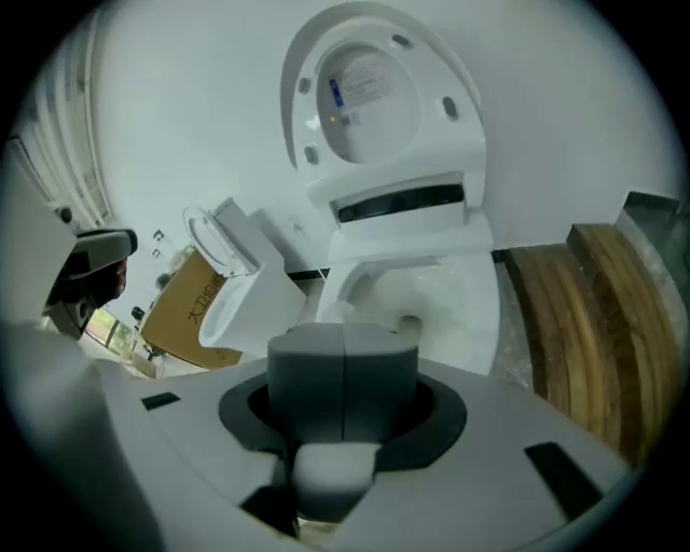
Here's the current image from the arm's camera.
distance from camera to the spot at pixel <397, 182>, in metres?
0.311 metres
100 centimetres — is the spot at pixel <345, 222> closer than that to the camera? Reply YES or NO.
YES
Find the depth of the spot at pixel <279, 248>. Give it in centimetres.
97.4 centimetres
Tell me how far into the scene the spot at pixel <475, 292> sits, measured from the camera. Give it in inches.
11.0 inches
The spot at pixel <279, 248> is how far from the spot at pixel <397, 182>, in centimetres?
83.9 centimetres
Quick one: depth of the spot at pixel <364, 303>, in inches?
19.4 inches
